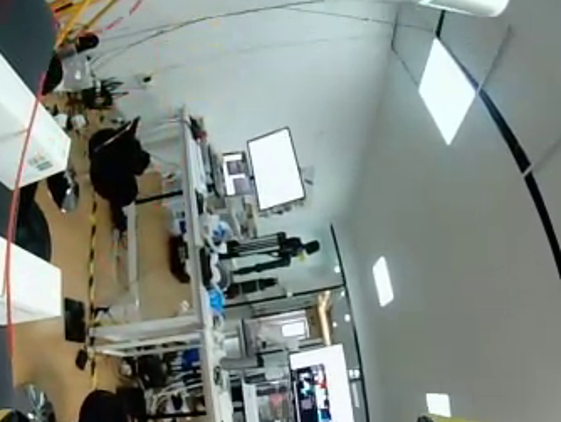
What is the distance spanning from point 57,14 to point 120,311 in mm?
1943

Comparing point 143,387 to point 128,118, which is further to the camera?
point 128,118

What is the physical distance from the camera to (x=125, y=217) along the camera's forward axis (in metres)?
2.664

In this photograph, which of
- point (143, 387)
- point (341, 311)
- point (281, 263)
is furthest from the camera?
point (341, 311)

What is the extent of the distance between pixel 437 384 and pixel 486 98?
2.776m

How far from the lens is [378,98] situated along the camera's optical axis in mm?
3685

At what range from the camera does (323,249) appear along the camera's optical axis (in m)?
6.036

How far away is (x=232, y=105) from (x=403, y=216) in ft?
7.110

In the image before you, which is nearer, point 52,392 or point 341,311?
point 52,392

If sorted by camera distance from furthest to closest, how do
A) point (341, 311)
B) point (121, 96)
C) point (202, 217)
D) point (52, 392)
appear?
point (341, 311)
point (121, 96)
point (202, 217)
point (52, 392)

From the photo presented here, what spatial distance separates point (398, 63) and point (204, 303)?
275.5cm

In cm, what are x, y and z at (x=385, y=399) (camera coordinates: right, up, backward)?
(172.7, -277.3, -472.6)

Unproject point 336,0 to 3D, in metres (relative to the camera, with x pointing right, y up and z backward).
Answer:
(0.522, 1.717, -2.507)

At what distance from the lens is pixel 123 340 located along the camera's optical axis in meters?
1.927

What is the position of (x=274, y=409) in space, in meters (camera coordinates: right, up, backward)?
(-0.001, -1.222, -1.962)

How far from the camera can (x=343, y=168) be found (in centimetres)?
485.6

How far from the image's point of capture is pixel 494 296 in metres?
2.212

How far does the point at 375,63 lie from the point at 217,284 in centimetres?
263.8

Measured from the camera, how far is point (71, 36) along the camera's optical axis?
6.009ft

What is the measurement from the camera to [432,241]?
320.3 cm

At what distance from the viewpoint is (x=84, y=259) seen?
1.942 m

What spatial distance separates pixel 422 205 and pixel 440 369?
1.627 m

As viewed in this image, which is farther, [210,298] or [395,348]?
[395,348]
